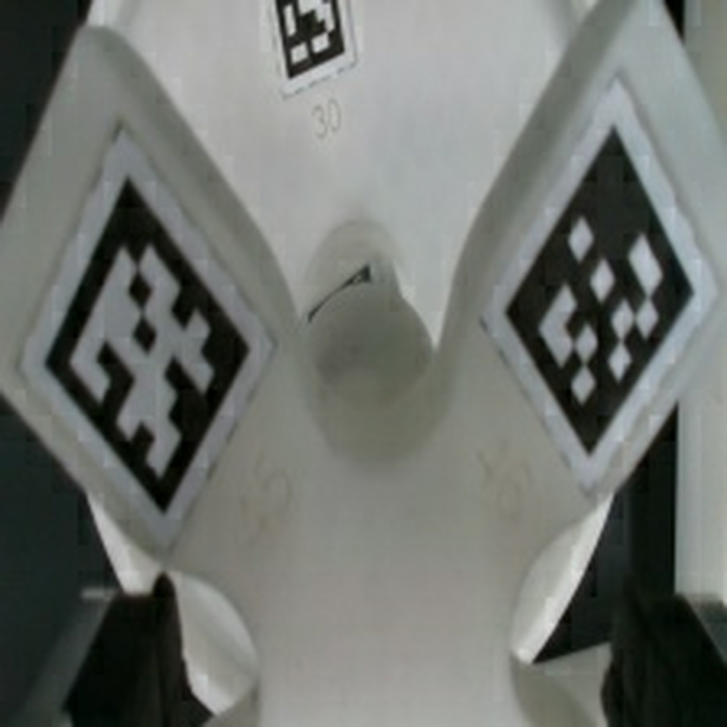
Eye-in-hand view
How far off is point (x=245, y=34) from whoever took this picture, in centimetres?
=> 17.1 cm
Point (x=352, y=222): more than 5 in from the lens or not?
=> yep
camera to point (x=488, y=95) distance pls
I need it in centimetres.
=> 17.9 cm
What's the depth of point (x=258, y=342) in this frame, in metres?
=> 0.072 m
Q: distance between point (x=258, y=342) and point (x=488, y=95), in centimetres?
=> 13.2 cm
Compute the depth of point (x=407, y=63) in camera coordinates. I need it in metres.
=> 0.176 m
